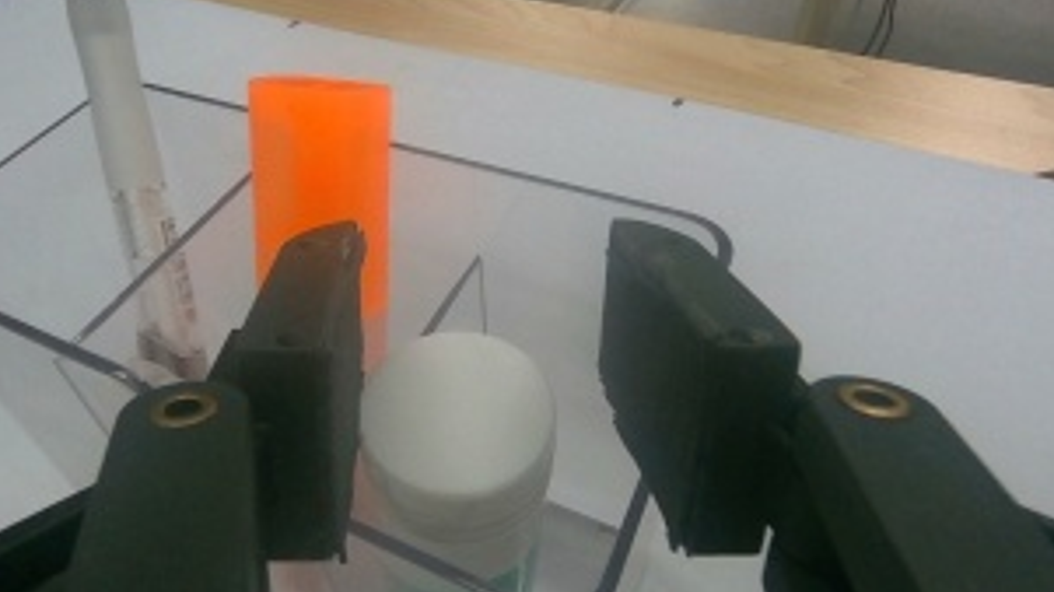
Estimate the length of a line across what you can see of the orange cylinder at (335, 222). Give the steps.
Physical span ≈ 2.4 cm
Endpoints: (253, 222), (390, 222)
Span in the image = 390 - 253 = 137 px
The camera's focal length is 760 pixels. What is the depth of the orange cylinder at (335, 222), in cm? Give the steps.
Depth = focal length · physical span / span in the image = 760 · 2.4 / 137 = 13.3 cm
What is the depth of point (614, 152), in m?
0.295
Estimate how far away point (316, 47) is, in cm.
37.6
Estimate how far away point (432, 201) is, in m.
0.138
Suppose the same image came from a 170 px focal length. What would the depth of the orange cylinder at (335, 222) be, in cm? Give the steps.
Depth = focal length · physical span / span in the image = 170 · 2.4 / 137 = 3.0 cm
